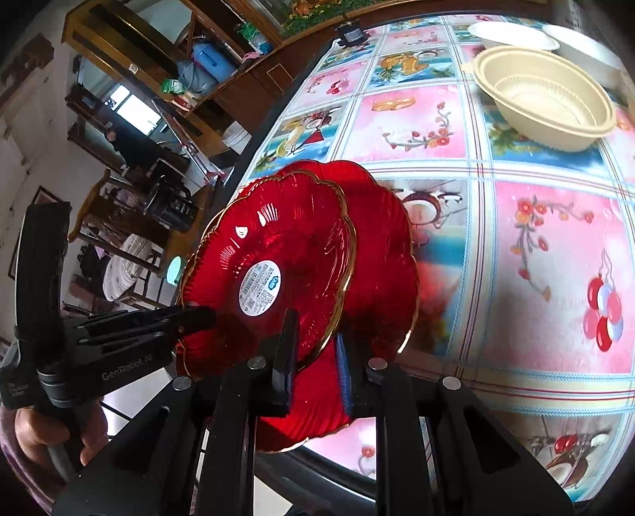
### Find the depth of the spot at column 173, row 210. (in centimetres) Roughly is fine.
93cm

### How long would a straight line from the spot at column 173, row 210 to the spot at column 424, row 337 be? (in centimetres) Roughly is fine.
108cm

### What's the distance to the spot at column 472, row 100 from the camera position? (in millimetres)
171mm

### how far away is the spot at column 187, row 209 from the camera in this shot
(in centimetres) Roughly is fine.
98cm

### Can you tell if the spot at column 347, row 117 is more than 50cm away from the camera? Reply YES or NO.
NO

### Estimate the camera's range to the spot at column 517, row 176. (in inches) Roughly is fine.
5in

